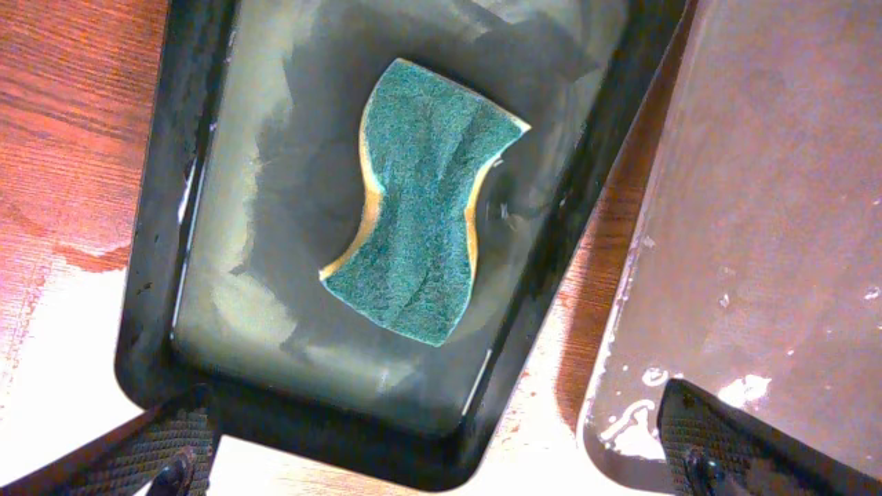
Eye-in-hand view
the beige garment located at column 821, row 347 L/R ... not visible
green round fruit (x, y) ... not in view
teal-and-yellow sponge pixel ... column 419, row 207
